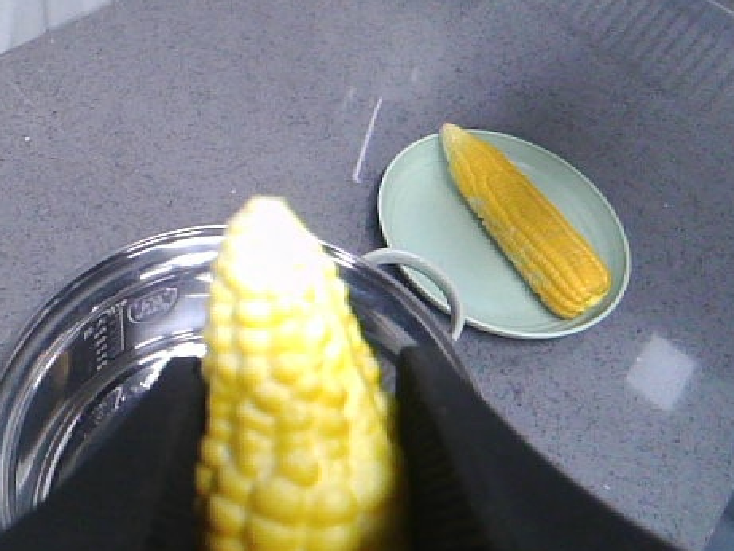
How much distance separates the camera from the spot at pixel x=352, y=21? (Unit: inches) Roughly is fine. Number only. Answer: 30
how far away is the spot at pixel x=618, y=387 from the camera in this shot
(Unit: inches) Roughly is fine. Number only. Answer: 23
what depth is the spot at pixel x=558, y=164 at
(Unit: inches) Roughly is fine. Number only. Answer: 26
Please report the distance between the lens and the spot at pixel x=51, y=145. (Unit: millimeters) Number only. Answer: 590
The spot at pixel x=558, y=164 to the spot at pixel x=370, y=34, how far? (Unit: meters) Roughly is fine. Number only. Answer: 0.23
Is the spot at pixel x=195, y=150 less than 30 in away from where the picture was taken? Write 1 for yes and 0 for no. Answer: 1
